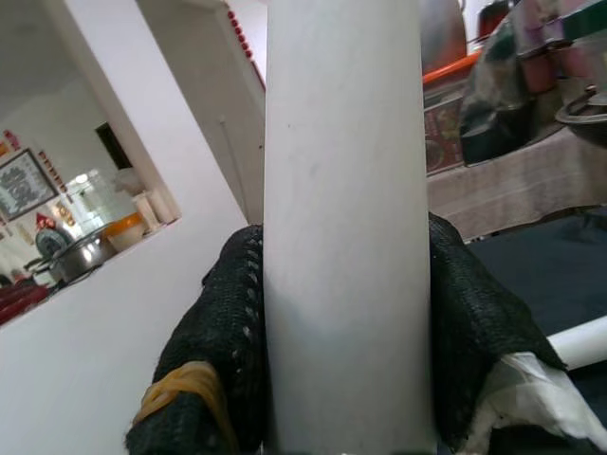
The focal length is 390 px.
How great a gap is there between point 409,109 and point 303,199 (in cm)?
2.3

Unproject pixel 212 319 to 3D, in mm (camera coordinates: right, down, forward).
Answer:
(-15, 16, 62)

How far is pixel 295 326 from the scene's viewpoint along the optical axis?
0.213 feet

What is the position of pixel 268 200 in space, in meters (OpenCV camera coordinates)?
(-0.007, -0.004, 0.071)

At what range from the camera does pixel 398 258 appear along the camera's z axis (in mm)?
64

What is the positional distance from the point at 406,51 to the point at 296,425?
6.6 centimetres

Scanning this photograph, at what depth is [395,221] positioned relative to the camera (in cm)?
6.4

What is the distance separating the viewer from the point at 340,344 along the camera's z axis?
0.205 ft

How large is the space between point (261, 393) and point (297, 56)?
0.188 ft

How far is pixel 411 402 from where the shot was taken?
6.5 cm

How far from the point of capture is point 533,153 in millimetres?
947

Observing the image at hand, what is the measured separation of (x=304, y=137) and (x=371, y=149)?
11 mm

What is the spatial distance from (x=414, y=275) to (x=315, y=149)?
0.089 feet

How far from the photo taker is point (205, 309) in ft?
0.212

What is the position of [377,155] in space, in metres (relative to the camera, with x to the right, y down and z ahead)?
(0.011, -0.011, 0.063)

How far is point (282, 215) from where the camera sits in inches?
2.66

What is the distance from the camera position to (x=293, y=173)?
0.065 meters

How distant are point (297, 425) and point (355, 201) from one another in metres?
0.039
